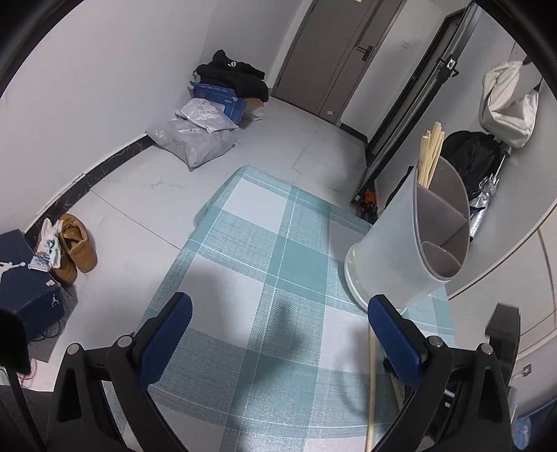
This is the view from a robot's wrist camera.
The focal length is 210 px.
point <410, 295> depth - 19.0 centimeters
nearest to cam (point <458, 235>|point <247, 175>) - Point <458, 235>
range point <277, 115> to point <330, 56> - 99.7 centimeters
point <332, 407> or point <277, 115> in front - Point <332, 407>
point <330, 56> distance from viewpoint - 162.9 centimeters
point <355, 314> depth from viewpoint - 22.7 centimeters
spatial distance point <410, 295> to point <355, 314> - 6.9 centimeters
